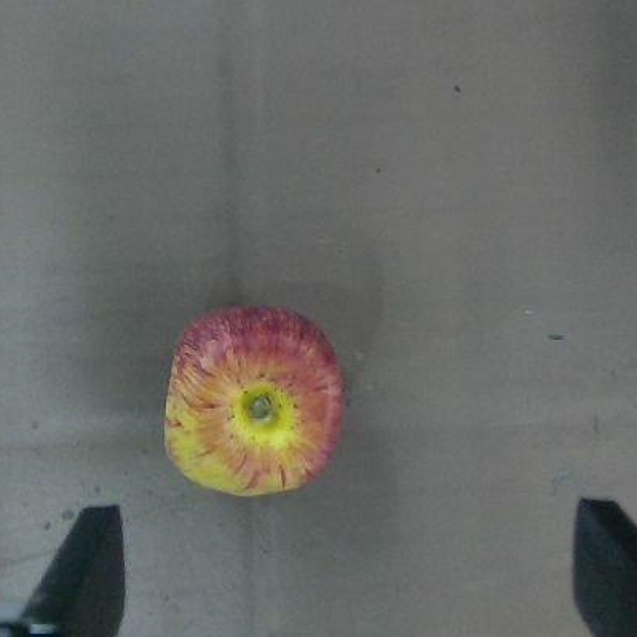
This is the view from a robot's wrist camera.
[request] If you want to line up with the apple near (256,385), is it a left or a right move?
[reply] Left
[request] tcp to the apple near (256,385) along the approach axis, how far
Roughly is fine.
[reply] 9 centimetres
